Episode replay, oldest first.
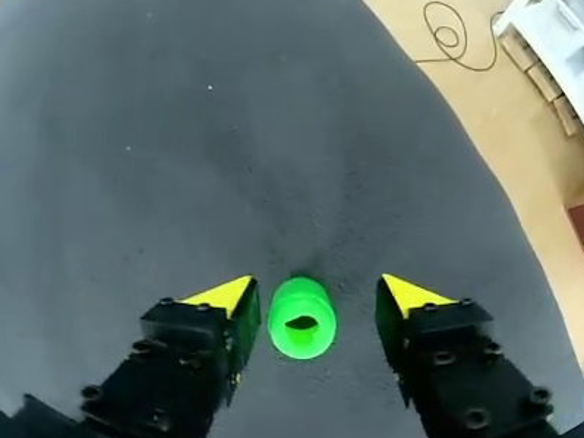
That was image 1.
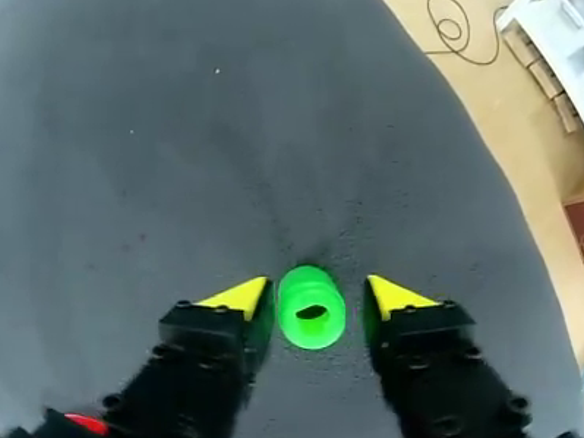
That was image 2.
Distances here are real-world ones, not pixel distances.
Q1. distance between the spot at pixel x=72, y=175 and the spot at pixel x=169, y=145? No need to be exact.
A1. About 3 in

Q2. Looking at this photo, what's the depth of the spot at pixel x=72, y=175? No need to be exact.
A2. About 6 in

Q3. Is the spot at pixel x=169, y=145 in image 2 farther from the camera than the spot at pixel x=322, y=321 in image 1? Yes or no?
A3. Yes

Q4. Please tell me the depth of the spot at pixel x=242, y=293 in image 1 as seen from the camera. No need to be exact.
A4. About 4 in

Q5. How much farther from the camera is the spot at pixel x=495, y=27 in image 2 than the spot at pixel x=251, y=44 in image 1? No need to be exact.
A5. 30 in

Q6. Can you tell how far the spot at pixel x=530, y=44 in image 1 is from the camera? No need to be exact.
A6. About 33 in

